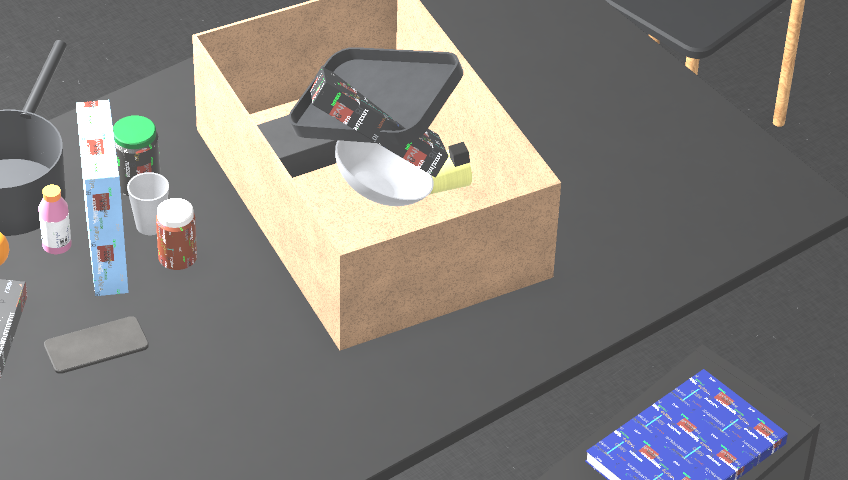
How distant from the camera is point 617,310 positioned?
4331mm

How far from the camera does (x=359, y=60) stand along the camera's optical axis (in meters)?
4.486

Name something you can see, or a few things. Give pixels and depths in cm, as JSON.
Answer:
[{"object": "tray", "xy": [386, 86], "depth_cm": 440.0}, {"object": "cup", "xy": [147, 199], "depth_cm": 444.0}]

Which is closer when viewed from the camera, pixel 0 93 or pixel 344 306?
pixel 344 306

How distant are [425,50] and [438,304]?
1.760 ft

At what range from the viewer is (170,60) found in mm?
6088

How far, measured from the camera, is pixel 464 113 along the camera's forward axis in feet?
14.797

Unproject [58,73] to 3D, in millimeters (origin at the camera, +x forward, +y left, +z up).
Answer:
(6044, 855, 390)

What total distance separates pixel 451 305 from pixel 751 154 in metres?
0.676

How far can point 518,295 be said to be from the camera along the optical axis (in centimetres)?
435.0

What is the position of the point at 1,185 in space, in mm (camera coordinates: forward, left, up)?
(4505, 737, 95)

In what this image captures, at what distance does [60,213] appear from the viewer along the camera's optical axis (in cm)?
433.4

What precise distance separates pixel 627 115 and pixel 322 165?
1.874ft

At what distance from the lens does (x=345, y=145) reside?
174.16 inches

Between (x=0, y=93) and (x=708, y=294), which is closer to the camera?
(x=708, y=294)

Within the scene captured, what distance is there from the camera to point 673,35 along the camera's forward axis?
5.482m

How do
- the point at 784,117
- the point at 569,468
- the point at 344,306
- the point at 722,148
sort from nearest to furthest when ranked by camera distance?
1. the point at 569,468
2. the point at 344,306
3. the point at 722,148
4. the point at 784,117

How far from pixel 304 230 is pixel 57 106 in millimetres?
1876
